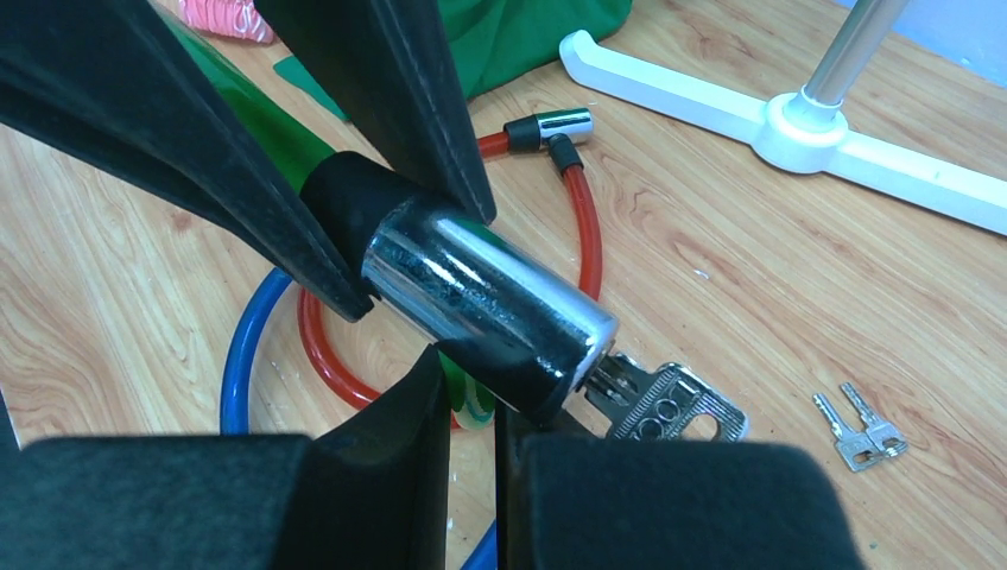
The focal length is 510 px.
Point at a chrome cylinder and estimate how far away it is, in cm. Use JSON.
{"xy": [512, 321], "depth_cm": 7.6}
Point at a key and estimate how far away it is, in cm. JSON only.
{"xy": [854, 445], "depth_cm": 26.0}
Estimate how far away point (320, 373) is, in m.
0.267
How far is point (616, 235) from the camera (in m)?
0.331
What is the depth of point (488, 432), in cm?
26.1
